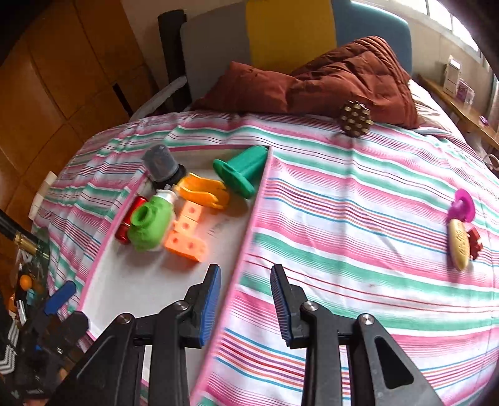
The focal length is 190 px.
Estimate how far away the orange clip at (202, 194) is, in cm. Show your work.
Physical size ≈ 3.4 cm
Opposite edges: (200, 205), (207, 178)
Apparent size = √((207 - 200)² + (205 - 178)²) = 28 px
Distance from the camera = focal length × physical size / apparent size = 190 × 3.4 / 28 = 23.1 cm
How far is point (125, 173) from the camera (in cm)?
34.0
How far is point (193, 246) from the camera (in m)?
0.185
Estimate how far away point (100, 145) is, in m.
0.509
